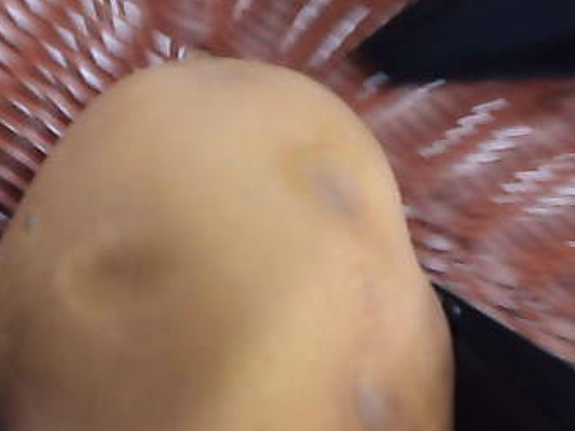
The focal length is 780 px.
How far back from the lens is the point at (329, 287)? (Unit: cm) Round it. Maybe 9 centimeters.
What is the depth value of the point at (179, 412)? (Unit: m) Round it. Maybe 0.08 meters.
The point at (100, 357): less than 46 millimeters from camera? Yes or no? No
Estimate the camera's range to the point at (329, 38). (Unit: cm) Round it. About 20 centimeters.
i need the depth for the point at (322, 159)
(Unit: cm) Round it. 9 centimeters, roughly.
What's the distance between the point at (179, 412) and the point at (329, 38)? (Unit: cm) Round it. Approximately 14 centimeters.
